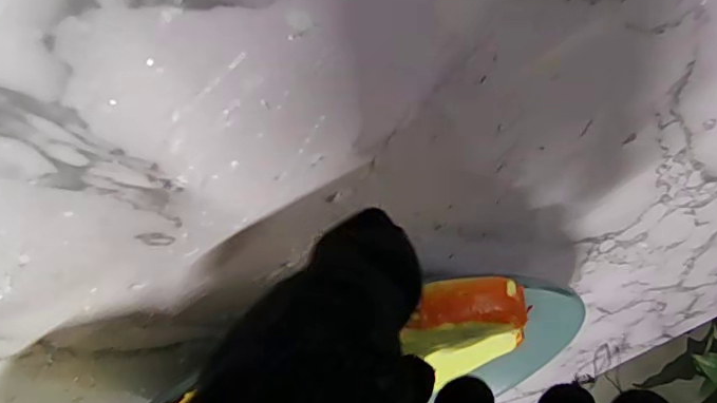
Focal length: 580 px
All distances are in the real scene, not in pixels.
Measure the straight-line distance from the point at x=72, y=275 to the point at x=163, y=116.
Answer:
roughly 0.052 m
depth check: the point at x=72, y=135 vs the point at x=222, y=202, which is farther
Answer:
the point at x=222, y=202
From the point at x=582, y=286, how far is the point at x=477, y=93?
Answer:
roughly 0.164 m
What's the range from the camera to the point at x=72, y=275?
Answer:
roughly 0.139 m
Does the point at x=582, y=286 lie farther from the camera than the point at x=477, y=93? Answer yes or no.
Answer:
yes
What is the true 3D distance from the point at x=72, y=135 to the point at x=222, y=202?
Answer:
roughly 0.034 m
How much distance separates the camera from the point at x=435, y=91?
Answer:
roughly 0.121 m
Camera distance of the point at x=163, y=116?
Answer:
roughly 0.108 m
